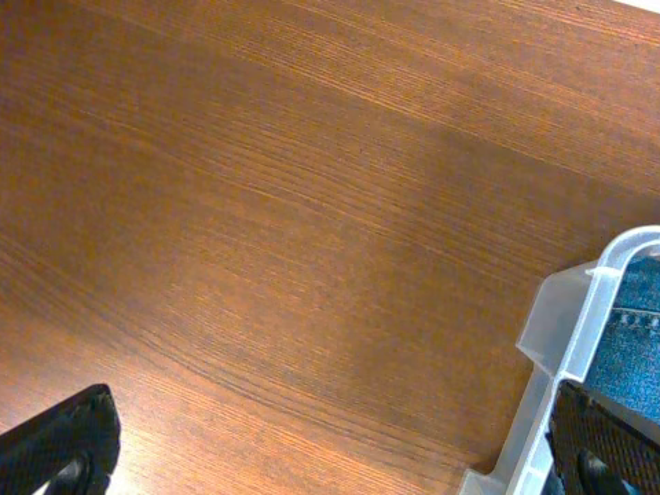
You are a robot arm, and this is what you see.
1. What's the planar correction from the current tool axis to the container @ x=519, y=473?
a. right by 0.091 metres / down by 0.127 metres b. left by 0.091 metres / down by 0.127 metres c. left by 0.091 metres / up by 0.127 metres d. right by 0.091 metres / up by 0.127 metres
a
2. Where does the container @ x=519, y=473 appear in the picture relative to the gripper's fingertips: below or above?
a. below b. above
a
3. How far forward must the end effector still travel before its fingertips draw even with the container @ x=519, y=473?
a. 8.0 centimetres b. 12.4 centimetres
a
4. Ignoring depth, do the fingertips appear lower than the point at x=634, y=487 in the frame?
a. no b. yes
a
